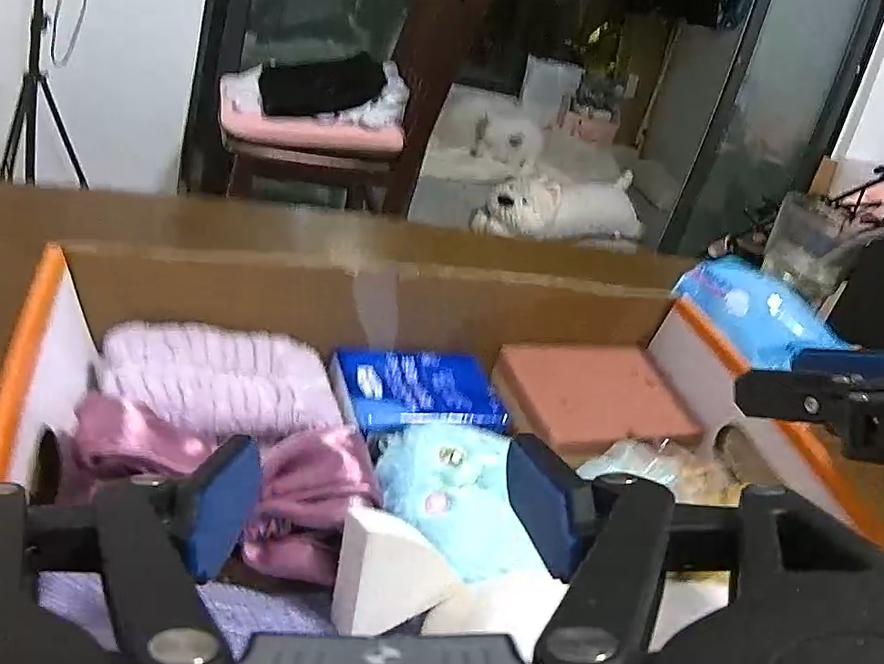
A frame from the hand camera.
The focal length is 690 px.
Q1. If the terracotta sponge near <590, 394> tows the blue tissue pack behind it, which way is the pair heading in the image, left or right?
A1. right

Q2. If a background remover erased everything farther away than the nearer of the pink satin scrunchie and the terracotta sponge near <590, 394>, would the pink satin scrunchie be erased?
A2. no

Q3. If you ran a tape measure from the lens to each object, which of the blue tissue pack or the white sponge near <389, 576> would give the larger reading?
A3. the blue tissue pack

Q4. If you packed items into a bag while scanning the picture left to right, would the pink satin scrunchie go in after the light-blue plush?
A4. no

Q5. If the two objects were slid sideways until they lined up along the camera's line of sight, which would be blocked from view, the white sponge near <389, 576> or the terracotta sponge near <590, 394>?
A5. the terracotta sponge

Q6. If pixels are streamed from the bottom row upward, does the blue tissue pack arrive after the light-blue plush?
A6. yes

